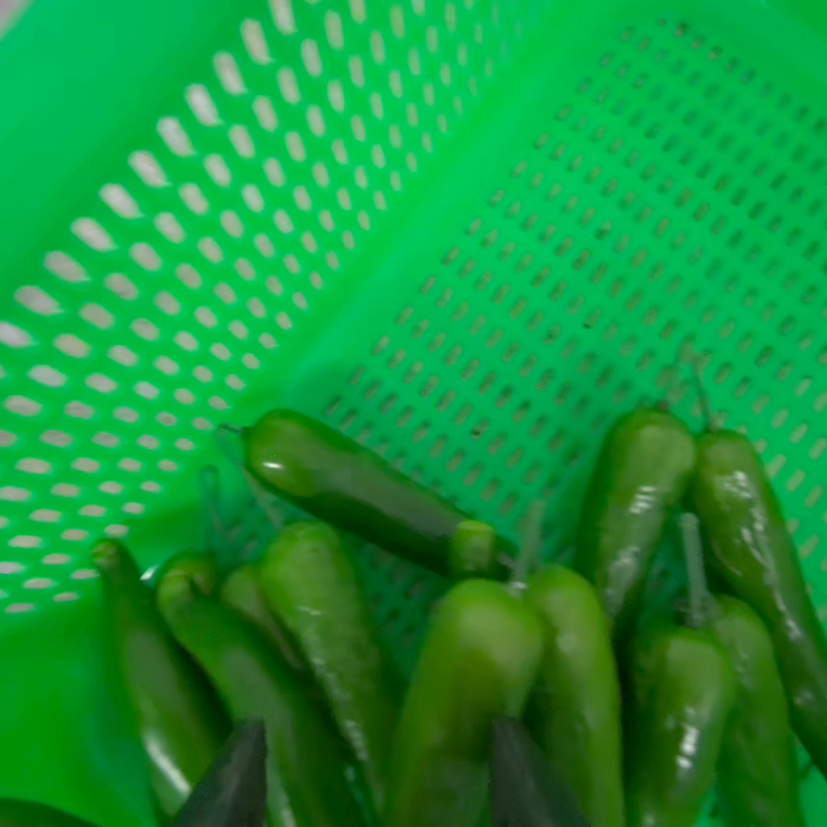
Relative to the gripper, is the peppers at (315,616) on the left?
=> yes
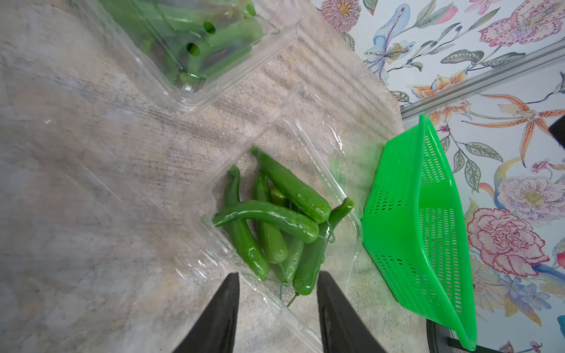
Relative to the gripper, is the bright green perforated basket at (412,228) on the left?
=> no
